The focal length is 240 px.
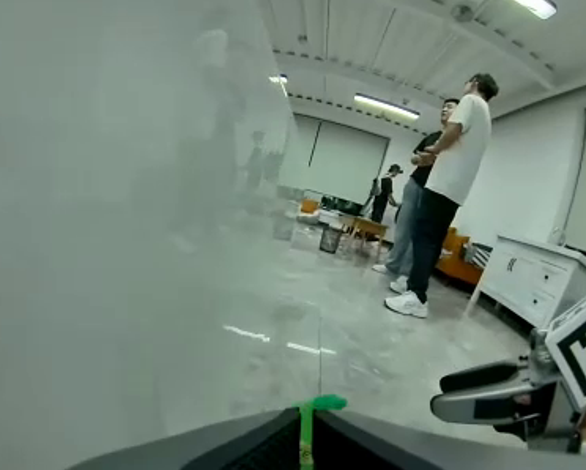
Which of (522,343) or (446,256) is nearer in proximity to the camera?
(522,343)

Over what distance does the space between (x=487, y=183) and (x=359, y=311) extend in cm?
349.5

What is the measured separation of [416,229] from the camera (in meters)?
1.440

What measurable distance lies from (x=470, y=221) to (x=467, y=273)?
1.311 metres

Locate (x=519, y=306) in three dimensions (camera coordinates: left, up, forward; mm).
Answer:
(-1953, -507, 1508)

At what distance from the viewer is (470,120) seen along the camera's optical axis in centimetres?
127.1

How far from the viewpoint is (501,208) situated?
2672 mm

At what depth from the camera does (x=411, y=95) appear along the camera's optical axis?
3802 mm

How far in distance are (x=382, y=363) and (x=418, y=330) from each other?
1.623 feet

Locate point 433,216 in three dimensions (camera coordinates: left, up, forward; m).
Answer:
(-0.875, 0.144, 1.385)

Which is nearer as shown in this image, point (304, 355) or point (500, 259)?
point (304, 355)

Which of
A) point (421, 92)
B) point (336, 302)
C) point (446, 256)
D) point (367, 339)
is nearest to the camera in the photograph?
point (367, 339)

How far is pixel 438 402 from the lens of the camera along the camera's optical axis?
0.173 metres

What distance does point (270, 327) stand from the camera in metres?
0.822

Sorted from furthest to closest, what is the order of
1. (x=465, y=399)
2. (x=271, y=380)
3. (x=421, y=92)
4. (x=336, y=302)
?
(x=421, y=92) > (x=336, y=302) > (x=271, y=380) > (x=465, y=399)

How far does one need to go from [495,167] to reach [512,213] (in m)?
0.967

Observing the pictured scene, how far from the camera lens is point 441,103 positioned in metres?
3.715

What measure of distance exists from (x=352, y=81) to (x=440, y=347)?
4.509 meters

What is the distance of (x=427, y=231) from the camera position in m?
1.386

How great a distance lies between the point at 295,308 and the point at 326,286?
1.529 ft

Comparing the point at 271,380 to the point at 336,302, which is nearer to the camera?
the point at 271,380

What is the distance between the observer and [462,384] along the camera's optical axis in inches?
8.37

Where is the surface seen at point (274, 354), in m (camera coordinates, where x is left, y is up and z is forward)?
(0.059, -0.362, 0.667)
